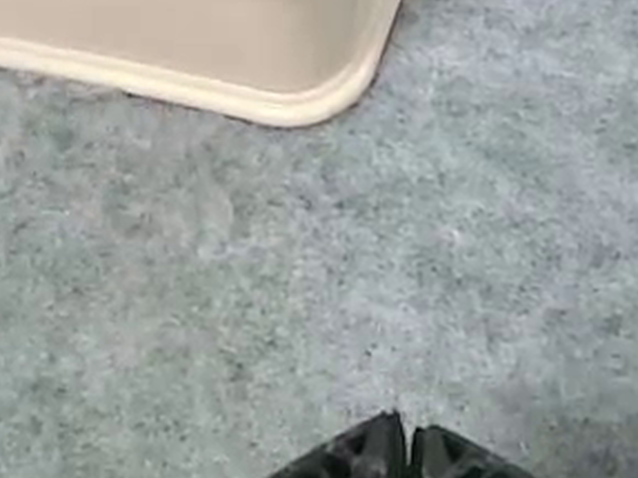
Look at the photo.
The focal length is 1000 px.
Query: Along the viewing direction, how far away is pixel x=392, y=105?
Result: 210 mm
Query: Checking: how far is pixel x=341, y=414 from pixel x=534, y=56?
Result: 88 mm
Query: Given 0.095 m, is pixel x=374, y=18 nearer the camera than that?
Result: no
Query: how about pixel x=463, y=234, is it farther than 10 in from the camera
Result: no
